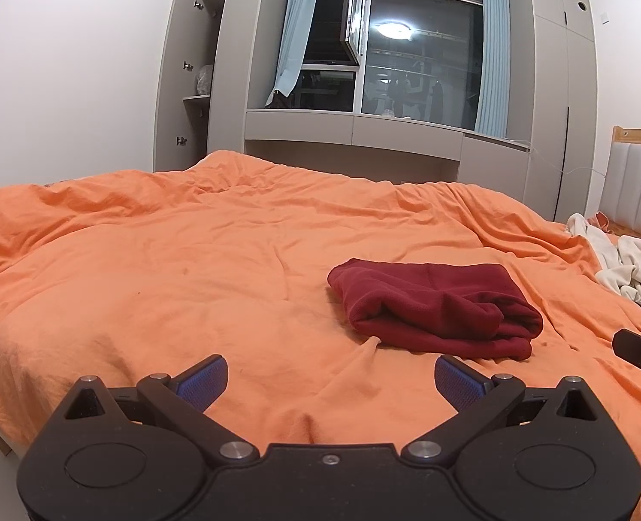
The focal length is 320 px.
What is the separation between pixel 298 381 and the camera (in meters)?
0.21

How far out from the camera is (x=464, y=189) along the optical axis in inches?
40.19

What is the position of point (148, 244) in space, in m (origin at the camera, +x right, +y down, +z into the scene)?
(-0.360, -0.037, 0.603)

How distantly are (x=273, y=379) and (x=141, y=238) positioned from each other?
0.55 meters

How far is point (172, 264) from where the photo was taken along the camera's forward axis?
1.781ft

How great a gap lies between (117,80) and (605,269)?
235.3 centimetres

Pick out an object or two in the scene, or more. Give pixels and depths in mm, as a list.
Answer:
- orange duvet [177, 263]: 552 mm

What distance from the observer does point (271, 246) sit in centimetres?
67.6

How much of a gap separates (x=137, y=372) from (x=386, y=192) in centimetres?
101.1

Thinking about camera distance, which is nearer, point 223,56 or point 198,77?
point 223,56

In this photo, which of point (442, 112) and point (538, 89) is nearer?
point (538, 89)

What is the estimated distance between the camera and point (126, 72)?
1399 millimetres

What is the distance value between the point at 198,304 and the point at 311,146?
1.97m

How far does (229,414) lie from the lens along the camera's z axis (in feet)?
0.56

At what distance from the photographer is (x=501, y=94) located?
193.6 centimetres

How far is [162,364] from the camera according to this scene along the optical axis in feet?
0.63

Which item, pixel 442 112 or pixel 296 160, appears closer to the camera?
pixel 296 160

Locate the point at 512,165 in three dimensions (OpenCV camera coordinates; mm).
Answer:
(1207, -621, 1713)
